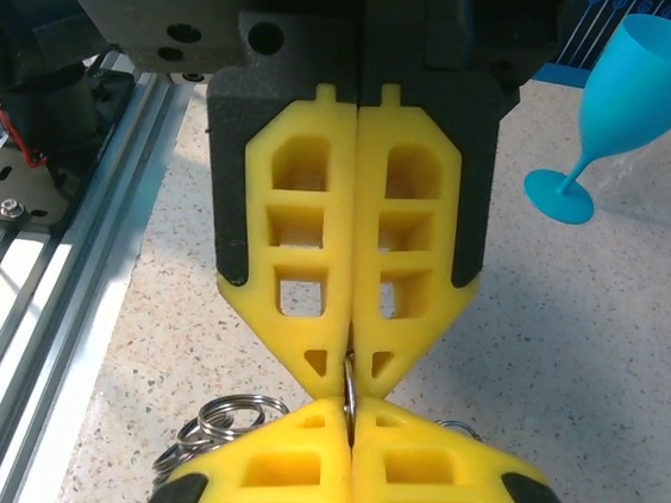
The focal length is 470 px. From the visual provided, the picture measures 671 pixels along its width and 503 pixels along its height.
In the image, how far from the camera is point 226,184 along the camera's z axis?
3.32 inches

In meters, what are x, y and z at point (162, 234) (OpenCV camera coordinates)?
(-0.131, -0.013, 0.354)

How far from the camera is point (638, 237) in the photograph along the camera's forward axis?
45.1 centimetres

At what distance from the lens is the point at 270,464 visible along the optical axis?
7.2cm

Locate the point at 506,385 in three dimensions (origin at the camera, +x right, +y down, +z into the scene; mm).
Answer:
(121, 95, 326)

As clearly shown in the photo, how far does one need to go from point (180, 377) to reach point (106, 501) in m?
0.07

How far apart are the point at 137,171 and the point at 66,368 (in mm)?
177

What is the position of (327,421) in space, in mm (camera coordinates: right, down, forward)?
(-1, 29, 80)

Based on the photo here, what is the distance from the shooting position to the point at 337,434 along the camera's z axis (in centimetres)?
7.4

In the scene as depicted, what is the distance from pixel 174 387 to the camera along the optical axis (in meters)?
0.29

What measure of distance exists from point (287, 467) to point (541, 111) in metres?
0.60

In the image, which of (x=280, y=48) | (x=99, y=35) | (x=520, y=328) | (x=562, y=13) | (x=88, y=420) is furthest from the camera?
(x=520, y=328)

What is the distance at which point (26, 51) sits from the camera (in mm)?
287

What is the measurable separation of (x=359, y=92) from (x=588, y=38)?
0.71 m

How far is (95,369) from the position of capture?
29.1cm

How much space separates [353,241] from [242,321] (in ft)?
0.81

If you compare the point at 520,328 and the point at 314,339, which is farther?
the point at 520,328

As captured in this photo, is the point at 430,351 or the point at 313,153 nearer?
the point at 313,153

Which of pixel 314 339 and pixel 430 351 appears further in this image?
pixel 430 351

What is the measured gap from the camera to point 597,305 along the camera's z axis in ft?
1.27

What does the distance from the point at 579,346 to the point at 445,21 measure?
34.4cm

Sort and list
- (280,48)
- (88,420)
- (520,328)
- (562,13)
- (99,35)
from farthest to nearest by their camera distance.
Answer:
(520,328), (99,35), (88,420), (562,13), (280,48)

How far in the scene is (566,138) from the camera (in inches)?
21.20
